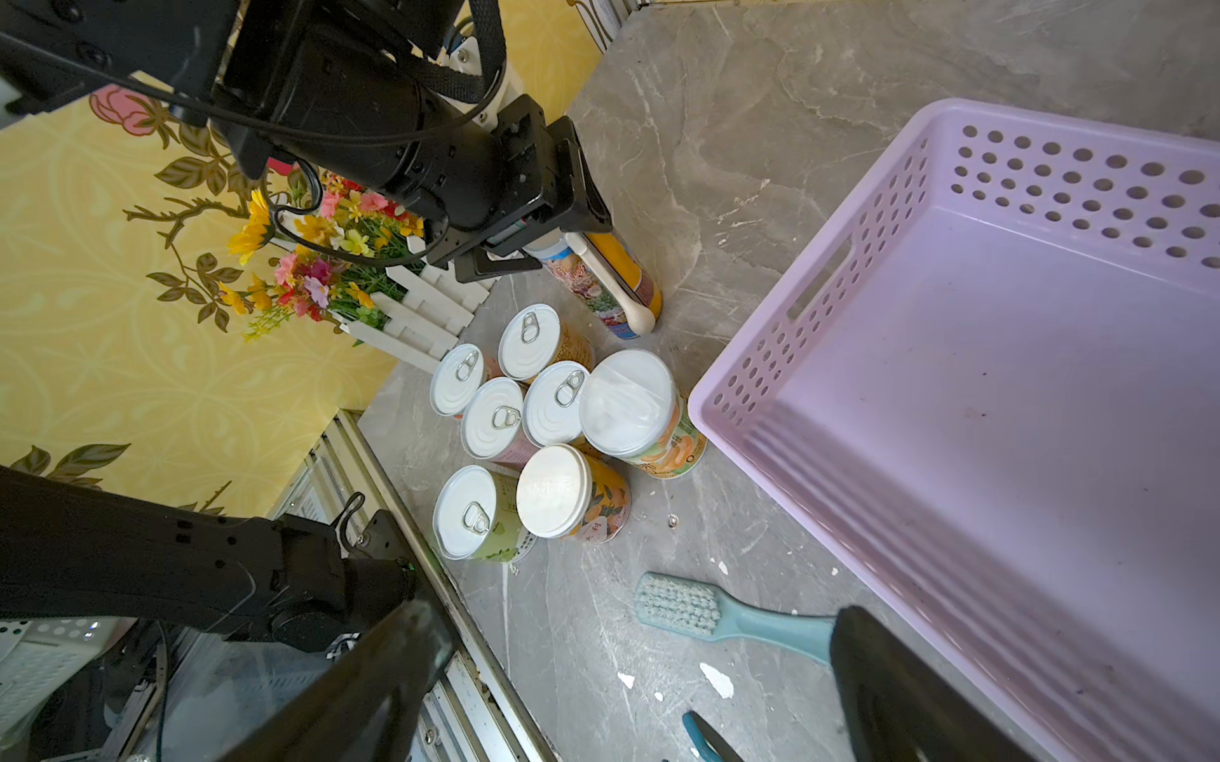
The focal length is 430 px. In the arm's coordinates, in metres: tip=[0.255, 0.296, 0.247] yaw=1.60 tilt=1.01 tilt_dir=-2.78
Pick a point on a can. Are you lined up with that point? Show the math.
Can: pixel (617, 278)
Where the gripper would land if lowered straight down: (790, 620)
Offset right in the picture ≈ -0.087 m
Offset up in the picture ≈ 0.238 m
Picture right, in the arm's axes = (cos(yaw), sin(yaw)) = (cos(1.60), sin(1.60)) = (-0.029, 1.000)
Picture up, in the arm's axes = (-sin(yaw), cos(yaw)) = (-1.000, -0.029)
Move = offset right · picture right + offset up · picture up = -0.087 · (-0.029, 1.000) + 0.238 · (-1.000, -0.029) = (-0.235, -0.094) m
Target = tip + move = (0.255, 0.296) + (-0.235, -0.094) = (0.020, 0.202) m
Length of the move = √((-0.235)² + (-0.094)²) = 0.253 m
Lined up (within 0.02 m)? 0.253 ≥ 0.02, so no
